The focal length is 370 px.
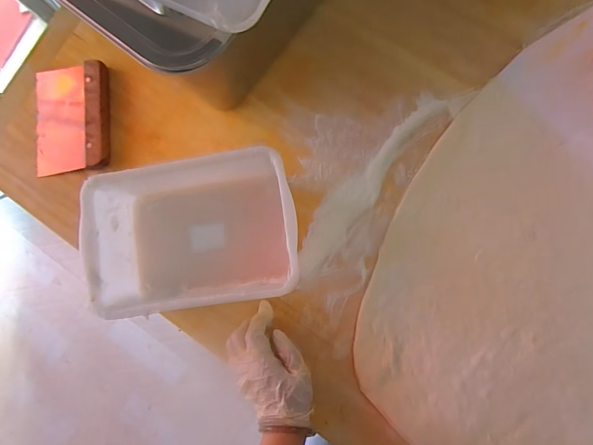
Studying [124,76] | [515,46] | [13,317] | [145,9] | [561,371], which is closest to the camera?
[145,9]

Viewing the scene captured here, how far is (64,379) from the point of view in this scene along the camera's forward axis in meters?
1.321

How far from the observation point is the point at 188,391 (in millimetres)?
1275

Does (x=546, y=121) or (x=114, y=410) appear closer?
(x=546, y=121)

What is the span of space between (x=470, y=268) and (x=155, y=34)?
410 mm

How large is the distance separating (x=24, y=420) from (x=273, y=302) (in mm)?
1343

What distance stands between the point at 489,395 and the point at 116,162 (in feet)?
1.738

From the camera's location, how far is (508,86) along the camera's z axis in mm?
438

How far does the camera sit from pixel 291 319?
44.6 cm

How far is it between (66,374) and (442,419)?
137.3cm

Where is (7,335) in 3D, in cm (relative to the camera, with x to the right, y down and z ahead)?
(-110.0, 42.9, 141.4)

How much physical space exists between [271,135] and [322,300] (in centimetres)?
21.6

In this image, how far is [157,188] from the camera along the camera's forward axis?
476 millimetres

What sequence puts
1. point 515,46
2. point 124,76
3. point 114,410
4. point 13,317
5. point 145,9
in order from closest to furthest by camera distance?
point 145,9, point 515,46, point 124,76, point 114,410, point 13,317

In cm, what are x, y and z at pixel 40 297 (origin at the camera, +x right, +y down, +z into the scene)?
(-92.2, 27.1, 134.2)

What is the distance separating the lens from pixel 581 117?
407 mm

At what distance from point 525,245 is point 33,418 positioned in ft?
5.172

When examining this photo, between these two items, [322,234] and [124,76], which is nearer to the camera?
[322,234]

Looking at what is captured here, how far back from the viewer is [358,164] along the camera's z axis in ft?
1.499

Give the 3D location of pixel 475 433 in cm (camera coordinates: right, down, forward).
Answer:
(19.6, 23.0, 40.7)

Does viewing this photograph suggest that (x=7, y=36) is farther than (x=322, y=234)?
Yes

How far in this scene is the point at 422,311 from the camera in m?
0.426

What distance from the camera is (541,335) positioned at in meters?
0.412
